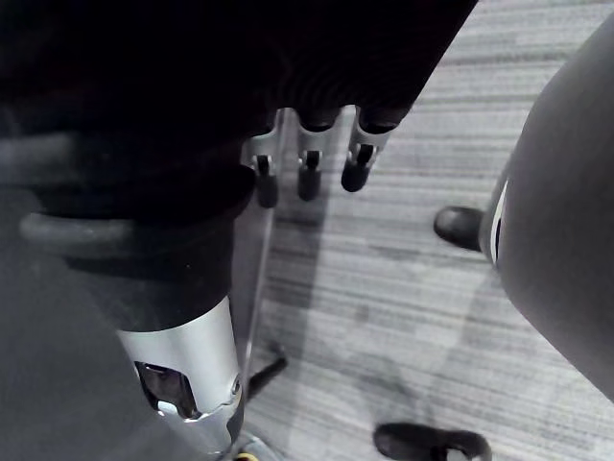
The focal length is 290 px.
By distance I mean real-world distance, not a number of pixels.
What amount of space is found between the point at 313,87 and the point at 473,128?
1.753 ft

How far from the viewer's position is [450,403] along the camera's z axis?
1.624ft

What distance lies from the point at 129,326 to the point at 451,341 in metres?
0.55

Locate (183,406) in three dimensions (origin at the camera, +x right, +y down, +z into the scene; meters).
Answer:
(-0.029, 0.041, 0.071)

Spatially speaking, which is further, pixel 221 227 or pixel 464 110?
pixel 464 110

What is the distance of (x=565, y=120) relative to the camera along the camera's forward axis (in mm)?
138

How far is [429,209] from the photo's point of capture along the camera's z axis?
51.2cm

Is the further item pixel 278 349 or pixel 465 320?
pixel 278 349

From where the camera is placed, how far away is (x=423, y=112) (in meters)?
0.52

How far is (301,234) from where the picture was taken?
0.61m

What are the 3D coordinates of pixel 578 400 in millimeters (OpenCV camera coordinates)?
(430, 244, 430)

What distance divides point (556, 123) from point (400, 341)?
45.7 centimetres

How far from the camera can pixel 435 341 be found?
19.87 inches

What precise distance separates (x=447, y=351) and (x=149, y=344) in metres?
0.55

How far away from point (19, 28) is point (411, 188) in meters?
0.55

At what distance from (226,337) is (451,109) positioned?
56.7cm

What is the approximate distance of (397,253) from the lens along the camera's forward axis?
53.0 centimetres

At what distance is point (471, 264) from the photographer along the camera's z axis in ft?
1.59

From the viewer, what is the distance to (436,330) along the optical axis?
0.51 meters

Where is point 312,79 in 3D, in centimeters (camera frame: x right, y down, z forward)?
(0.3, -3.5, 6.1)

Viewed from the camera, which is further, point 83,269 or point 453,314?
point 453,314
